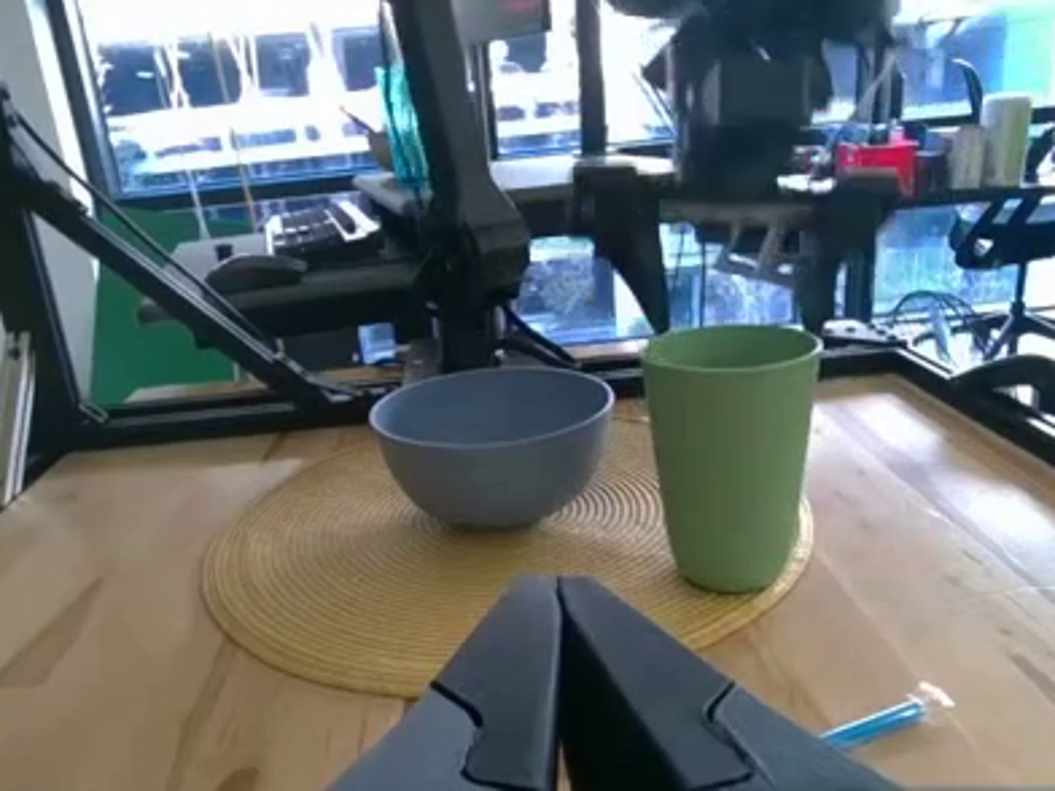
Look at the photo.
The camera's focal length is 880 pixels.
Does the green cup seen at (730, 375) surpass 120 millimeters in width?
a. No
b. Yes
a.
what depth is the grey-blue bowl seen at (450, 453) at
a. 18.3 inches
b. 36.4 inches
a.
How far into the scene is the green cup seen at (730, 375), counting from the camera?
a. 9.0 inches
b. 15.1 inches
b.
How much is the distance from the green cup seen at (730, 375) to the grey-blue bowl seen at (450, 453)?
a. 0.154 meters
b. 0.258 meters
a.
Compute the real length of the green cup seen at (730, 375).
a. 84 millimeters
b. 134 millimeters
b.
